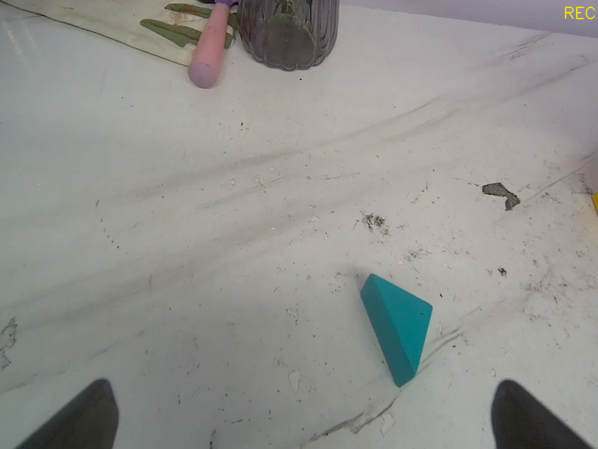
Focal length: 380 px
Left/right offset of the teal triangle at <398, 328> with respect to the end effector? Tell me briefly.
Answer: Roughly 5.3 cm right for the teal triangle at <398, 328>.
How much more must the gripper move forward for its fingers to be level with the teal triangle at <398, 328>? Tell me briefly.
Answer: Approx. 10.0 cm.
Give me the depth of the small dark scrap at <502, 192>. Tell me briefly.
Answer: Maybe 33.1 cm.
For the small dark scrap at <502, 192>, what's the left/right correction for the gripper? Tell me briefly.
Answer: 17.1 cm right, more or less.
